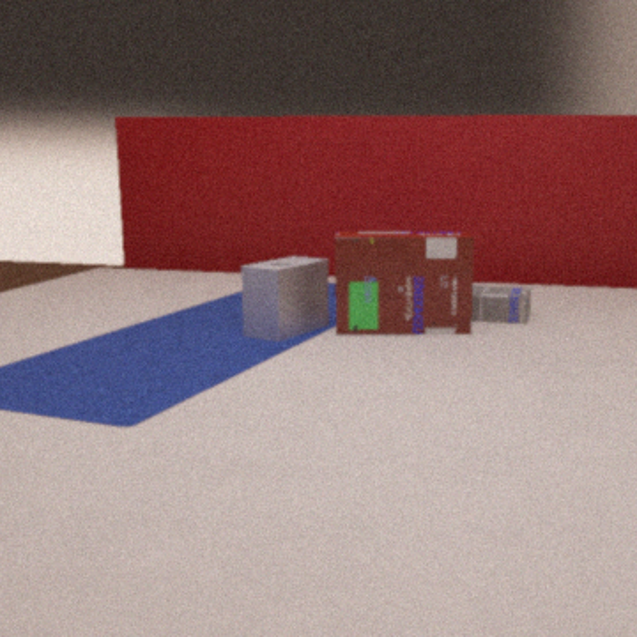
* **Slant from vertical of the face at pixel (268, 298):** 0 deg
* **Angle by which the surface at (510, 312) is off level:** 90 deg
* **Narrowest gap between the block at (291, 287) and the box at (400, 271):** 1.0 cm
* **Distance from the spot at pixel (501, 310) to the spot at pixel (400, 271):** 15.3 cm
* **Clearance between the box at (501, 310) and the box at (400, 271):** 2.4 cm
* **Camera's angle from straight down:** 78 deg
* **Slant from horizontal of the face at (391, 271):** 90 deg
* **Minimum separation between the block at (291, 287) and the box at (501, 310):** 15.0 cm
